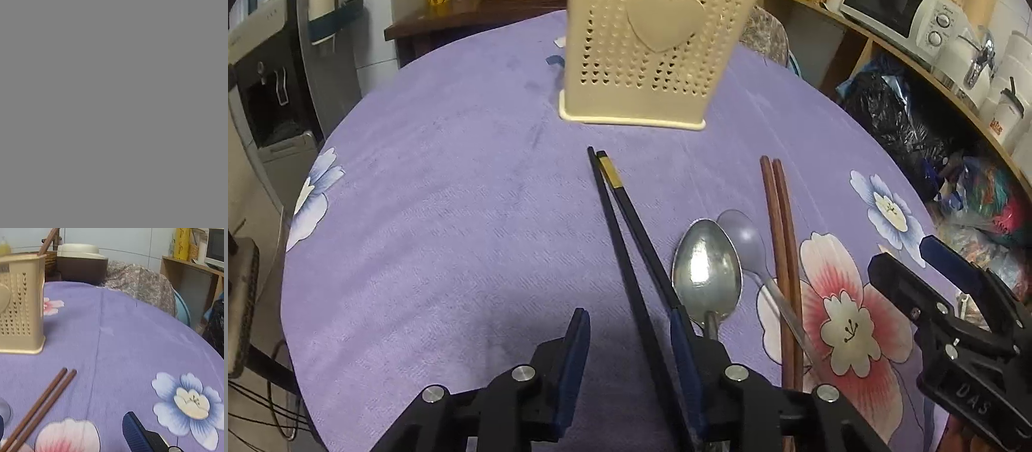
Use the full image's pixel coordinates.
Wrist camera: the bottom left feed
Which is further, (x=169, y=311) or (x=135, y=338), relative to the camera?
(x=169, y=311)

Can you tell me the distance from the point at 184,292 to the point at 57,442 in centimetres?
135.2

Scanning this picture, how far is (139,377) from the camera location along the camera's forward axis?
10.60 inches

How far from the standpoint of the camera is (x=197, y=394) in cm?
25.8

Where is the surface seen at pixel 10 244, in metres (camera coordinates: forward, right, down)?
(0.997, -0.636, -0.697)

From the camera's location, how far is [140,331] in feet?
1.335

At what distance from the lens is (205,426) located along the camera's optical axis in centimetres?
20.5

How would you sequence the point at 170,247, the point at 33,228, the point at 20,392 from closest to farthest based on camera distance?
the point at 20,392
the point at 33,228
the point at 170,247

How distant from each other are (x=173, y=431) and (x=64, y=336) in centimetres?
25.1

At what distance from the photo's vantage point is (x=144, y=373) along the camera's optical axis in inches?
10.94

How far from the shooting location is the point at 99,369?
26.8cm

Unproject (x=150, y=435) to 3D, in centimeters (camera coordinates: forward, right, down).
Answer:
(8.8, 2.4, 4.9)

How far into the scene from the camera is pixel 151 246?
3.872 feet

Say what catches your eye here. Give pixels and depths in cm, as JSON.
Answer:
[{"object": "utensil holder", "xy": [3, 308], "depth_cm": 22.5}, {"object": "tablecloth", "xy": [121, 340], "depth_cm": 35.8}]

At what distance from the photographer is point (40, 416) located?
17.4 cm

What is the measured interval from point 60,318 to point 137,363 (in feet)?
0.695

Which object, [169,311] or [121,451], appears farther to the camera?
[169,311]

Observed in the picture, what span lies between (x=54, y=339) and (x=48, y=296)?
0.267 metres
